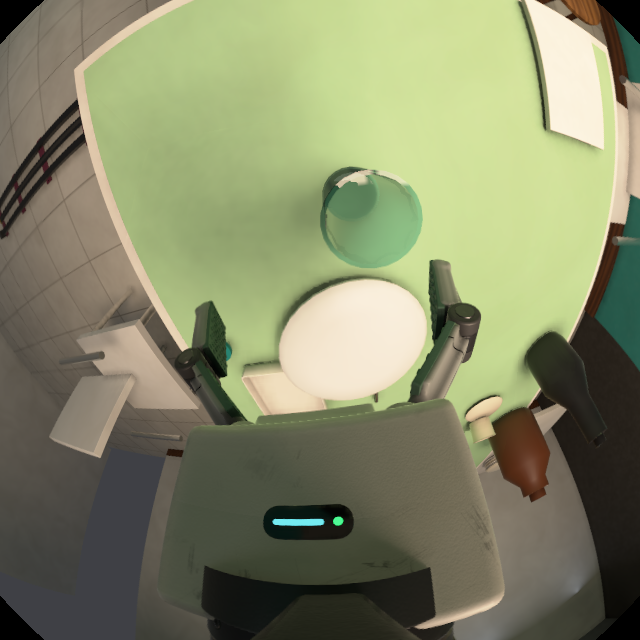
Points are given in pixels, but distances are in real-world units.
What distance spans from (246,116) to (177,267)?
0.243 metres

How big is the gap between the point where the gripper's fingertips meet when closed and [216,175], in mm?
243

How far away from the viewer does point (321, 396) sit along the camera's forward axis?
461 mm

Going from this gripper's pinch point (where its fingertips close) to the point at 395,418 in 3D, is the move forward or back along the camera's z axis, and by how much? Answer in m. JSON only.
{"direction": "back", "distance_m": 0.101}

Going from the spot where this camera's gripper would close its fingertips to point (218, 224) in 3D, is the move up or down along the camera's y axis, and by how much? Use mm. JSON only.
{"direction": "up", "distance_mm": 115}

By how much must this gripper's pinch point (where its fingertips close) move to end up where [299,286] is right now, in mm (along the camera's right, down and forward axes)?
(-31, -34, 220)

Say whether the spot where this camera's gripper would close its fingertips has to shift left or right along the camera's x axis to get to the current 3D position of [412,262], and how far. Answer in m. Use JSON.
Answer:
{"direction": "right", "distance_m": 0.137}

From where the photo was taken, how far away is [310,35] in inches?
6.36

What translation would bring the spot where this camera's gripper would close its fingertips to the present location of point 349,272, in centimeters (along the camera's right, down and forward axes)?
(4.3, -5.3, 20.7)

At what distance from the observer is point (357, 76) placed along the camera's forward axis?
0.652 feet

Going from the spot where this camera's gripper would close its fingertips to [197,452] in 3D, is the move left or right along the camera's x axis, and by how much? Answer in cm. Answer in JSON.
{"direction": "left", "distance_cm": 3.4}

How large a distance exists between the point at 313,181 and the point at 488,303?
0.369m

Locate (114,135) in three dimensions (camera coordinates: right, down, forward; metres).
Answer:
(-0.293, -0.263, 0.208)

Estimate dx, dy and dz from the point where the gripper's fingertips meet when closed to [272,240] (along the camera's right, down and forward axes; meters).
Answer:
(-0.065, -0.093, 0.174)

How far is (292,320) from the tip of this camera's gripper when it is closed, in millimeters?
213

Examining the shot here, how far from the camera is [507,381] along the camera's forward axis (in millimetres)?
561

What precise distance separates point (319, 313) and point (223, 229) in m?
0.180

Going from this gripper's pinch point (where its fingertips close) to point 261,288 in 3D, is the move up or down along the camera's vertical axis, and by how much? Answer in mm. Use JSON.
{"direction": "up", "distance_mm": 32}

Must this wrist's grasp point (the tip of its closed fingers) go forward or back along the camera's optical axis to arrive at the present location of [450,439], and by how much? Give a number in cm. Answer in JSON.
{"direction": "back", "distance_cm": 10.9}

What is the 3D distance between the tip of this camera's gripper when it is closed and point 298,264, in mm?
210
